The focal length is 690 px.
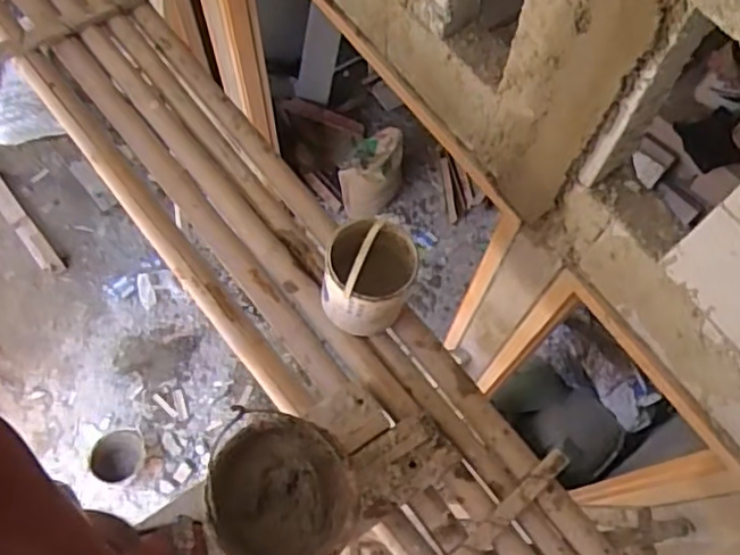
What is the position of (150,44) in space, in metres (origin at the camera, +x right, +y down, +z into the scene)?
(-0.623, -0.660, 1.969)

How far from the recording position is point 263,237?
1649mm

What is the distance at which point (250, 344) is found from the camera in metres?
1.514

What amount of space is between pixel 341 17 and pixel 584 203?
2.551 ft

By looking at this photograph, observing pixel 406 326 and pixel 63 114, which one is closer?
pixel 406 326

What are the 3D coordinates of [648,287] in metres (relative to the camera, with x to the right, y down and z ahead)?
(0.476, 0.017, 1.184)

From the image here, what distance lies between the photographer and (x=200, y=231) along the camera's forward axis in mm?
1642

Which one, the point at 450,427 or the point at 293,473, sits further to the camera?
the point at 450,427

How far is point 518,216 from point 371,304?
345 millimetres

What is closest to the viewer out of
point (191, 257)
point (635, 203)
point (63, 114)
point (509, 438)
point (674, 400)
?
point (635, 203)

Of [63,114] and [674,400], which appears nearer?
[674,400]

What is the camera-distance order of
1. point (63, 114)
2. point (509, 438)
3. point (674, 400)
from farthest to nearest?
1. point (63, 114)
2. point (509, 438)
3. point (674, 400)

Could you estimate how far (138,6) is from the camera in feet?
6.581

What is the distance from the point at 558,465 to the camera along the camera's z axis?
4.596ft

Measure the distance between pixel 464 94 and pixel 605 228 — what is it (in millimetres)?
376

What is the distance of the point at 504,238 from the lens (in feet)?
4.873

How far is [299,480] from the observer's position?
118.0cm

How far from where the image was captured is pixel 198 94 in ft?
6.089

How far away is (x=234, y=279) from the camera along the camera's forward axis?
5.222ft

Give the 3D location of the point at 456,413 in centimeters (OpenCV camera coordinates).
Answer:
(18.4, 29.0, 148.1)

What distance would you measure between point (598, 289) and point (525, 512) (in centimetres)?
47.5

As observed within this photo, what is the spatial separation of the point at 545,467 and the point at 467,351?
2.498ft

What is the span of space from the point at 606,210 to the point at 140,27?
1465 millimetres
